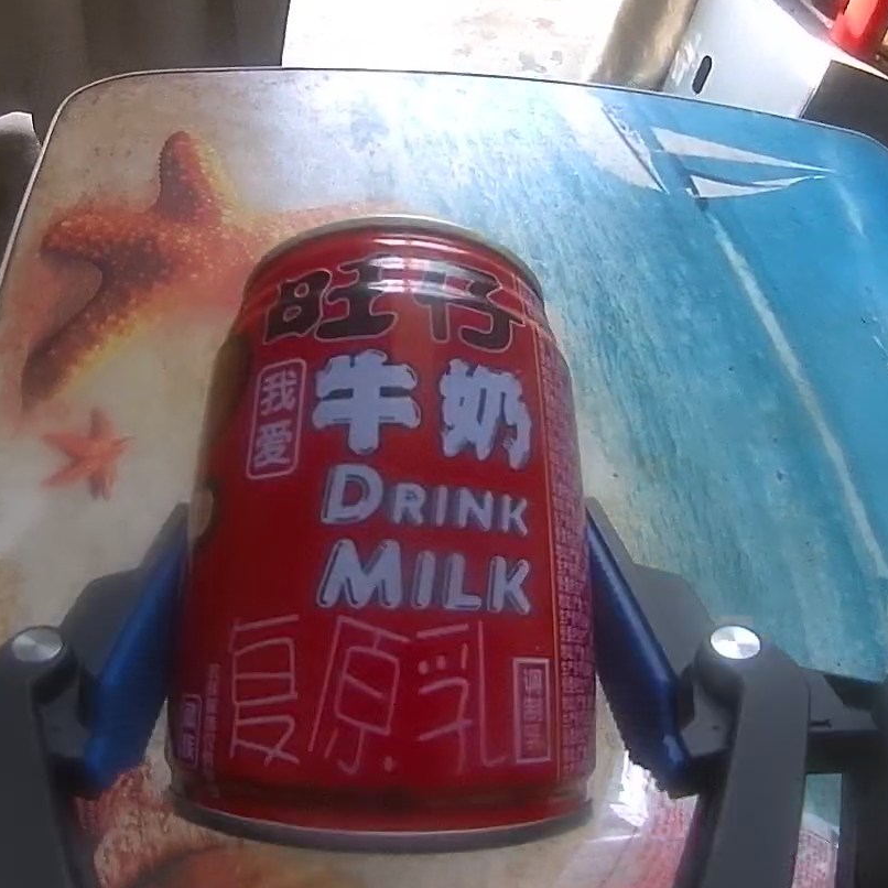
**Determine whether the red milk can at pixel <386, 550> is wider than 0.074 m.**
No

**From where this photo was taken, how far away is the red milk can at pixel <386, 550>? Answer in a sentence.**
The red milk can at pixel <386, 550> appears at a camera distance of 80 mm.

